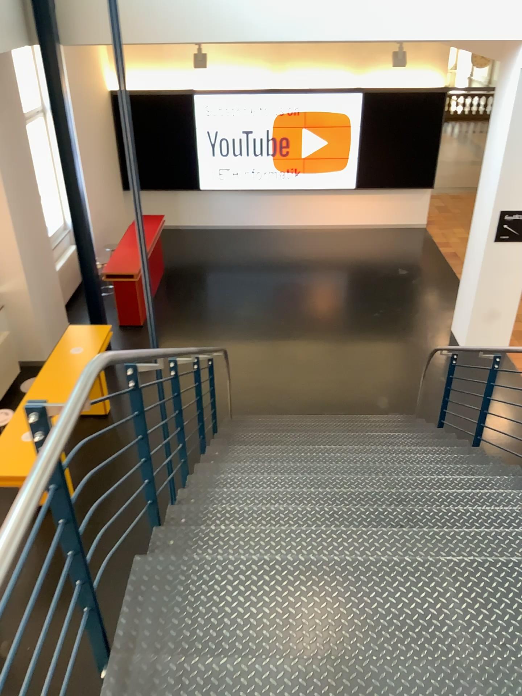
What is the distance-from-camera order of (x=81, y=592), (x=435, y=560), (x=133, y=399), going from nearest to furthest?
(x=81, y=592) → (x=435, y=560) → (x=133, y=399)

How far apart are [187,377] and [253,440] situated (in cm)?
97

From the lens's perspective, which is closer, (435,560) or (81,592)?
(81,592)

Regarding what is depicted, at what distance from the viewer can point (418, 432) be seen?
16.2 ft

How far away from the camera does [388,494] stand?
3.13 meters

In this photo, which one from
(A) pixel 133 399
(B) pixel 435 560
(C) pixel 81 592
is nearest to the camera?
(C) pixel 81 592

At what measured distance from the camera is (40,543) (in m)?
1.46

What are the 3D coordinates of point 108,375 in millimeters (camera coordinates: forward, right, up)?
(2389, -620, -142)

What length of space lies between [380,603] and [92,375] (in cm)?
126

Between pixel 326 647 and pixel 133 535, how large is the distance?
947mm

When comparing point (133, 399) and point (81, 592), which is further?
point (133, 399)

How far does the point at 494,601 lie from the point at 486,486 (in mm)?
1402

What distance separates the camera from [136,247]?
2.85 m

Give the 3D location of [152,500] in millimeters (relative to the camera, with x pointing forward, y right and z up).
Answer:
(2711, -501, -743)

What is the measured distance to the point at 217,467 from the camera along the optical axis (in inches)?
147

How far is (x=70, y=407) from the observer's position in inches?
53.6

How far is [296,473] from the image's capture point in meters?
3.57

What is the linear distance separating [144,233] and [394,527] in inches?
71.6

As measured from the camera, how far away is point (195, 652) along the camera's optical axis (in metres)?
1.85

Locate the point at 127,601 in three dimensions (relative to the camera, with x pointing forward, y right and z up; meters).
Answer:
(2.02, -0.46, -0.90)

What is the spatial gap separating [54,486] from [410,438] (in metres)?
3.66

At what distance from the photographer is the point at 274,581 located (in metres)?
2.11
